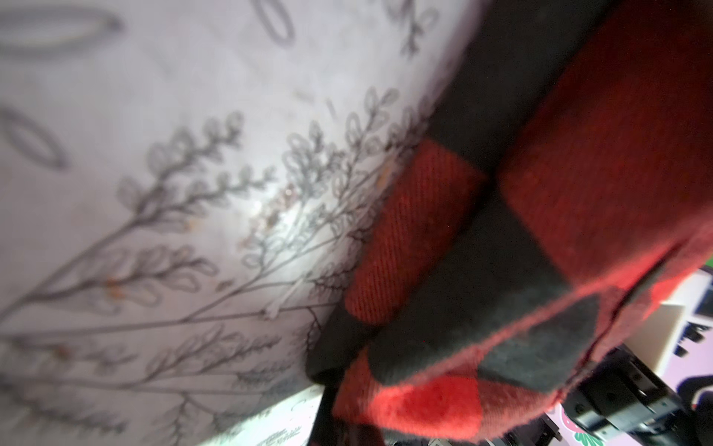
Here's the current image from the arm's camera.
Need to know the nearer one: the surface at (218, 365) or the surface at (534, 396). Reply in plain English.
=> The nearer one is the surface at (218, 365).
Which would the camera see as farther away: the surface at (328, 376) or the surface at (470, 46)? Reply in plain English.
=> I think the surface at (328, 376).
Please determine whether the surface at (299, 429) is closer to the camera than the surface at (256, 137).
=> No
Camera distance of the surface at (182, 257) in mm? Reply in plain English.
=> The depth is 36 millimetres.
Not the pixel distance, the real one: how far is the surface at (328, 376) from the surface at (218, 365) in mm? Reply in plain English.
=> About 33 millimetres, straight-line.
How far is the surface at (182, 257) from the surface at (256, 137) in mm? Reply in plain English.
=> roughly 19 millimetres
